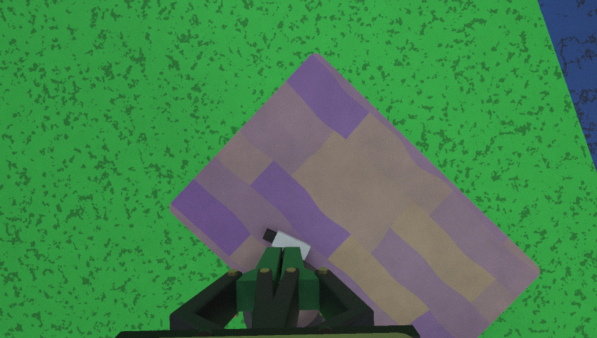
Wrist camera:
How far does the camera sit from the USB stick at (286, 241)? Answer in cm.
28.9 centimeters
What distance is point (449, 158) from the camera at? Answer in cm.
29.7 centimeters
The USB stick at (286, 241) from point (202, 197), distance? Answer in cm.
10.4 centimeters
